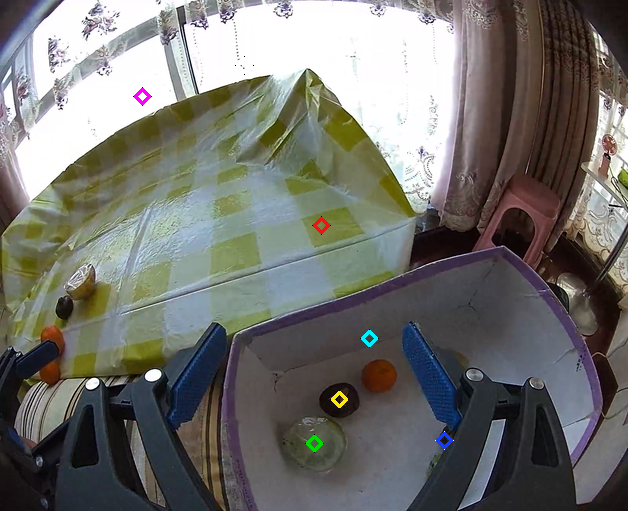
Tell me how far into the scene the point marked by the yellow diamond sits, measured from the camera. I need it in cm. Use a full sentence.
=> The depth of the point marked by the yellow diamond is 21.7 cm.
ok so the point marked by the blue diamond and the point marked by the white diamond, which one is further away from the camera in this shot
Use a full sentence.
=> Checking the point marked by the blue diamond against the point marked by the white diamond, the farther from the camera turns out to be the point marked by the white diamond.
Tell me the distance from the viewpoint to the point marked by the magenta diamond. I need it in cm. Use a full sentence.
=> The point marked by the magenta diamond has a depth from the camera of 48.3 cm.
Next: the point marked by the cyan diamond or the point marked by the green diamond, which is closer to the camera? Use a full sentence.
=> Checking the point marked by the cyan diamond against the point marked by the green diamond, the one with less depth is the point marked by the green diamond.
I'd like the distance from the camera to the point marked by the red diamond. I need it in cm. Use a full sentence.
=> Along the camera's viewing axis, the point marked by the red diamond is 27.2 cm out.
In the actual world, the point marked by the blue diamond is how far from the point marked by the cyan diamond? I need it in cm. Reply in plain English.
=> Straight-line distance, the point marked by the blue diamond to the point marked by the cyan diamond: 15.1 cm.
